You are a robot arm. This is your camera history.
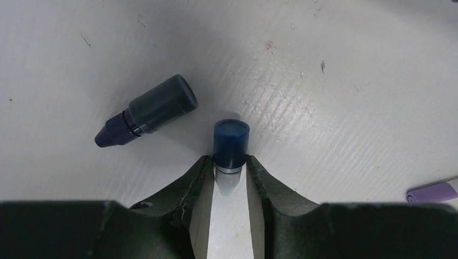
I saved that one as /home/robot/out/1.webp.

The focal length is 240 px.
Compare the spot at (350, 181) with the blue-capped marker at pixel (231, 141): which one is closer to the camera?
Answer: blue-capped marker at pixel (231, 141)
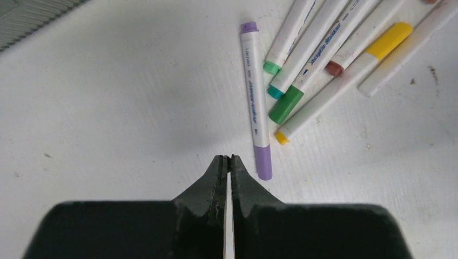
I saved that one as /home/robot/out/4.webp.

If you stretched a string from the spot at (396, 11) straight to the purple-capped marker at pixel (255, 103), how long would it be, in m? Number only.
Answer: 0.115
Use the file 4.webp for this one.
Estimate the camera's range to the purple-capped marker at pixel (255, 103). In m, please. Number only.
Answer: 0.182
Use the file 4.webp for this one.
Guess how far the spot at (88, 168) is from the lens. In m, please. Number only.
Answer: 0.201
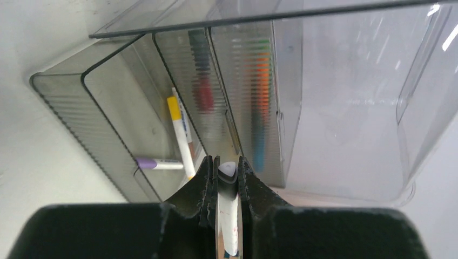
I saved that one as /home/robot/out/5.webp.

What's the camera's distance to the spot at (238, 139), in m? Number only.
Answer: 0.272
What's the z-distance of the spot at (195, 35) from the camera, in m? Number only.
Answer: 0.187
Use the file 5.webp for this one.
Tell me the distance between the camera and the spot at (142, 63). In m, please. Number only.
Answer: 0.257
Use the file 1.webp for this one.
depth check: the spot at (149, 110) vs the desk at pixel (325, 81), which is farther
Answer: desk at pixel (325, 81)
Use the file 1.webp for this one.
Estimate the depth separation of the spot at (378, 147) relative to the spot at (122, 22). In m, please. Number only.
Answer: 0.044
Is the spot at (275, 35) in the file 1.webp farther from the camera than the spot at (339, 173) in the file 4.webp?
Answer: No.
